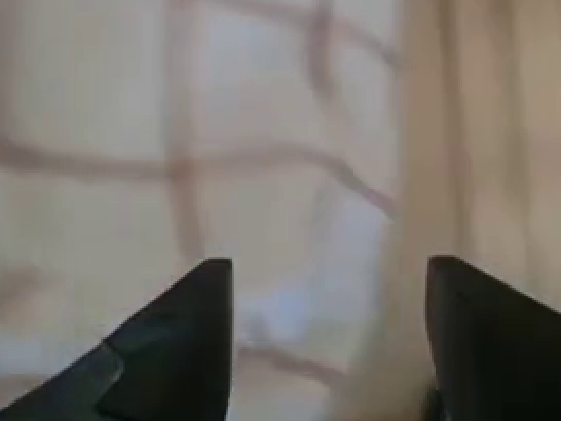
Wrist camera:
Tell which is farther away: the surface at x=144, y=44 or the surface at x=333, y=87.
[a] the surface at x=144, y=44
[b] the surface at x=333, y=87
-> [b] the surface at x=333, y=87
Depth of the surface at x=66, y=265 from the viewer?
[a] 38.4 centimetres
[b] 18.7 centimetres
-> [b] 18.7 centimetres
The surface at x=200, y=13 vs the surface at x=144, y=376: how much deeper into the scene is the first?
[a] 7.3 centimetres
[b] 15.4 centimetres
[c] 32.2 centimetres
-> [b] 15.4 centimetres
Compute the depth of the surface at x=173, y=27 in camera coordinates.
[a] 10.2 centimetres
[b] 21.3 centimetres
-> [b] 21.3 centimetres
depth of the surface at x=118, y=68
[a] 20.0 centimetres
[b] 12.6 centimetres
-> [a] 20.0 centimetres
For the log: distance between the surface at x=173, y=27 and the surface at x=118, y=68?
[a] 3.7 centimetres
[b] 2.5 centimetres
[c] 5.5 centimetres
[d] 8.2 centimetres
-> [b] 2.5 centimetres
